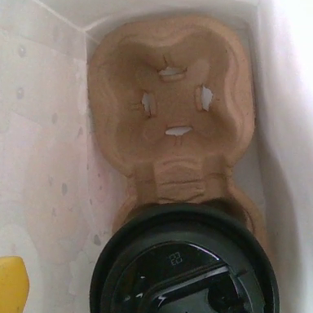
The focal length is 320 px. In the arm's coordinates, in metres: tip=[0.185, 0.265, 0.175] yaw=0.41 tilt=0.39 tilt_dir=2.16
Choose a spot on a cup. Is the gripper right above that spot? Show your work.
Cup: at (184, 279)
Going straight down, the gripper lands at: (191, 224)
Gap right in the image ≈ -0.002 m
Gap up in the image ≈ -0.021 m
Image right, in the arm's axes = (cos(yaw), sin(yaw)) = (cos(0.41), sin(0.41)) = (0.917, 0.399)
Image up, in the arm's axes = (-sin(yaw), cos(yaw)) = (-0.399, 0.917)
Move = gap right × image right + gap up × image up = -0.002 × (0.917, 0.399) + (-0.021) × (-0.399, 0.917) = (0.007, -0.020) m
New position = tip + move = (0.185, 0.265) + (0.007, -0.020) = (0.192, 0.245) m
Distance to move = √(0.007² + (-0.020)²) = 0.021 m
Lined up (within 0.02 m)? 0.021 ≥ 0.02, so no
